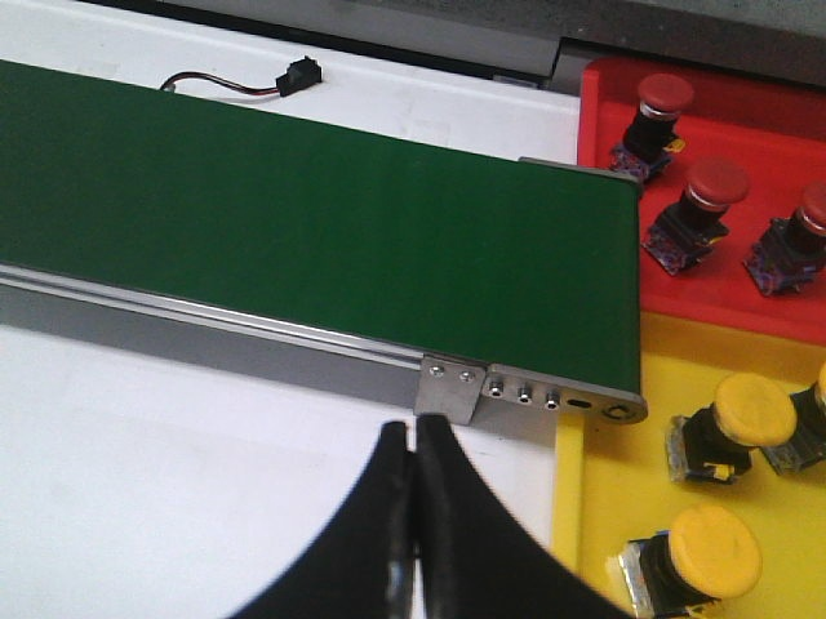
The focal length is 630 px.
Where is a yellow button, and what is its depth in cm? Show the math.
Location: (713, 547)
Opposite edges: (677, 570), (752, 533)
Size in the image = √((752 − 677)² + (570 − 533)²) = 84 px
Actual size ≈ 3.6 cm
Distance = focal length × actual size ÷ size in the image = 630 × 3.6 ÷ 84 = 27.0 cm
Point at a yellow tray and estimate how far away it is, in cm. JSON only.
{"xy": [614, 495], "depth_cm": 35.0}
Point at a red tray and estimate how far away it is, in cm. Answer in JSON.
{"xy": [762, 125], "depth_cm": 53.1}
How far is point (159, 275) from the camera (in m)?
0.333
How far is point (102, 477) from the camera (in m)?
0.343
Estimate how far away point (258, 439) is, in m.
0.361
